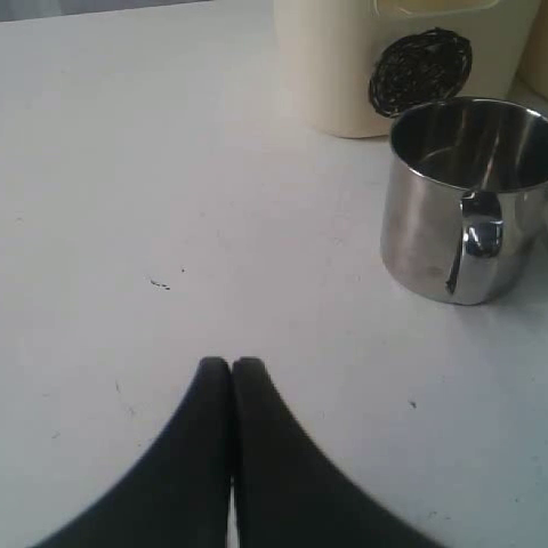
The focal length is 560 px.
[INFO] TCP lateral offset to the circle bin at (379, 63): right 10.2 cm
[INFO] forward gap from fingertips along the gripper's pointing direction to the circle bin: 29.2 cm
